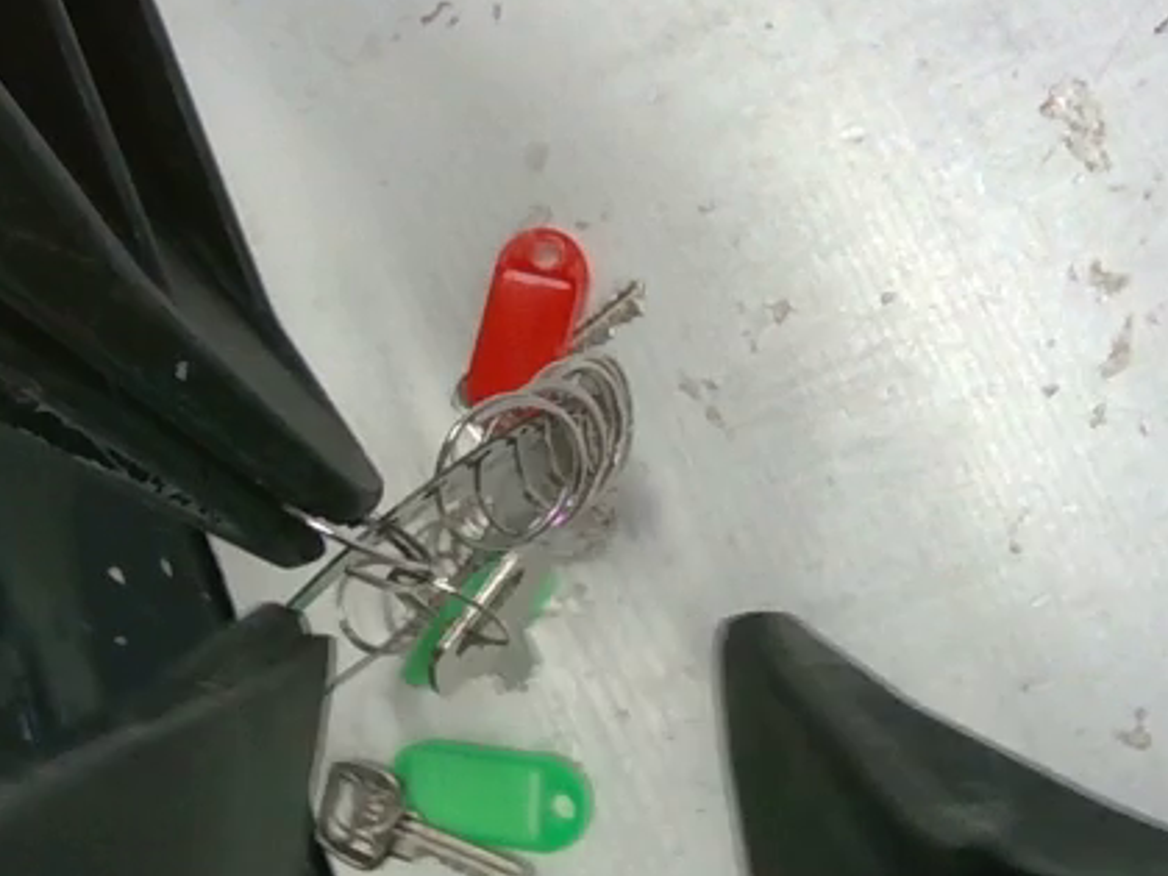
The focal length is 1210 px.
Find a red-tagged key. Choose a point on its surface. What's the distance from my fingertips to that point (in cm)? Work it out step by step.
Where the fingertips would meet: pixel (517, 630), depth ≈ 14.9 cm
Red-tagged key: pixel (538, 290), depth ≈ 27.0 cm
Ahead = object depth - fingertip depth = 27.0 - 14.9 = 12.1 cm
Right of the fingertips ≈ 0.2 cm
Down from the fingertips ≈ -6.1 cm
Distance = √(ahead² + right² + down²) = √(12.1² + 0.2² + (-6.1)²) = 13.6 cm
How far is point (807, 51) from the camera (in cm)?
27.7
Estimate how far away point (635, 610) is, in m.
0.28
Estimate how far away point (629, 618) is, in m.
0.28
